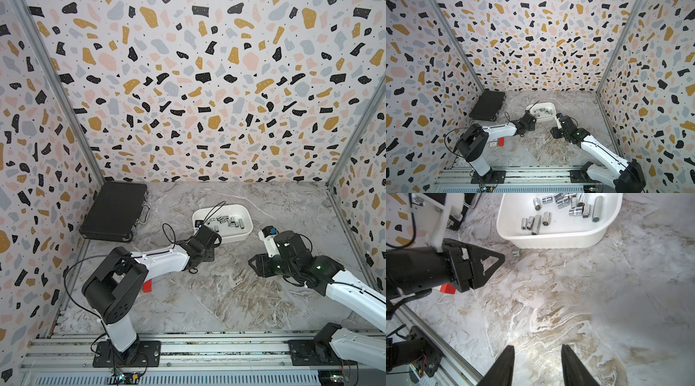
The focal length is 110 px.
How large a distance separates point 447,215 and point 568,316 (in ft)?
0.824

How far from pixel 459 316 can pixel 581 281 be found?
0.369 metres

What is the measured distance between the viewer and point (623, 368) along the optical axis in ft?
0.592

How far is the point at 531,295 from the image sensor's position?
0.866 feet

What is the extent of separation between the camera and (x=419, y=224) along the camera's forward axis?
141mm

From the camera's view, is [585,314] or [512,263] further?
[512,263]

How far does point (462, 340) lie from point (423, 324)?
22.0 cm

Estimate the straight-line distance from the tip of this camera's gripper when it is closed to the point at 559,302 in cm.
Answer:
15.1

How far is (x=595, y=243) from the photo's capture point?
23.2 cm

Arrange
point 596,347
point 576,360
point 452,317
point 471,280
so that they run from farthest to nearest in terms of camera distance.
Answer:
point 452,317 → point 596,347 → point 471,280 → point 576,360

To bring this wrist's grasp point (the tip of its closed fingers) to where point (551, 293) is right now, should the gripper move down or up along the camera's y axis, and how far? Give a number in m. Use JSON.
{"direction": "up", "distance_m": 0.042}

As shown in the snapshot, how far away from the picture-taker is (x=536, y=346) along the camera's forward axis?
237 mm

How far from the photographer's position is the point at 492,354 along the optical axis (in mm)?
273

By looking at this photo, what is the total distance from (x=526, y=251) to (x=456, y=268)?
0.175 m

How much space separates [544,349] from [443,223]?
0.262 m

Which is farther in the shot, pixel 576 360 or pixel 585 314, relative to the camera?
pixel 585 314

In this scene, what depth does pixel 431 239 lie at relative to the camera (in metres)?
0.151

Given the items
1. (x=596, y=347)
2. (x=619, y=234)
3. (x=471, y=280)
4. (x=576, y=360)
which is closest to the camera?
(x=576, y=360)

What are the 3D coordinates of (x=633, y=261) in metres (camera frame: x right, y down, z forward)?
(0.178, -0.048, 0.202)

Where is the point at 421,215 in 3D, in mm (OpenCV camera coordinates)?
(-150, -89, 140)

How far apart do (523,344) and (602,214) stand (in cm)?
32.1

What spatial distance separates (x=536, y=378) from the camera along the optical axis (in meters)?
0.226

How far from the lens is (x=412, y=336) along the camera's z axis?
385mm

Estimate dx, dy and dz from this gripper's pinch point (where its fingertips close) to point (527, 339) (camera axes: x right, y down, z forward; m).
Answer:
(-0.025, 0.057, 0.152)

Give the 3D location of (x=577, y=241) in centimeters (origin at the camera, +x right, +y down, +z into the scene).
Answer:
(7.5, -8.4, 20.8)

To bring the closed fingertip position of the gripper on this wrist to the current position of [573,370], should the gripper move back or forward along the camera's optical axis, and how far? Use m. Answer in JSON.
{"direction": "back", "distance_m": 0.029}

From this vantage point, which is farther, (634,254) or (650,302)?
(634,254)
